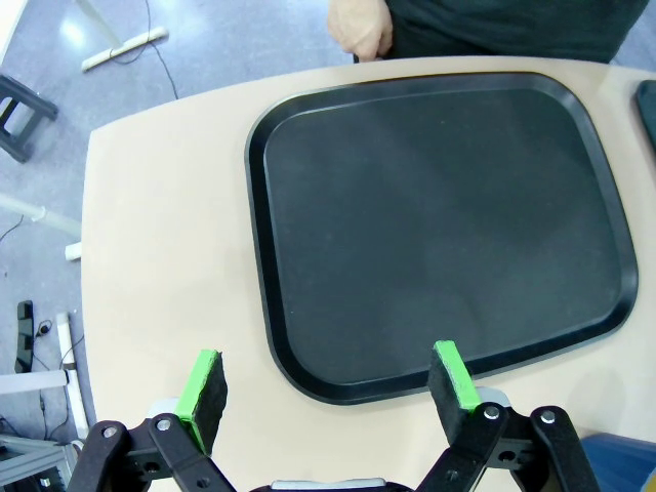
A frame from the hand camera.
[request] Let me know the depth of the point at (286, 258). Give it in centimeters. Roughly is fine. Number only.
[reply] 30
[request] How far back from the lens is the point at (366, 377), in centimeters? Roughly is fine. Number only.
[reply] 28
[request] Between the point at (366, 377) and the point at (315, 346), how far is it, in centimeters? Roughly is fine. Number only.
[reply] 5
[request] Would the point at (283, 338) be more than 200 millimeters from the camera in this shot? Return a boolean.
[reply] true
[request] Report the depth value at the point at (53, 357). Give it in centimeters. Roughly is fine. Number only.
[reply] 118
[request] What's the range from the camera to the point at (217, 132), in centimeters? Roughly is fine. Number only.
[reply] 33
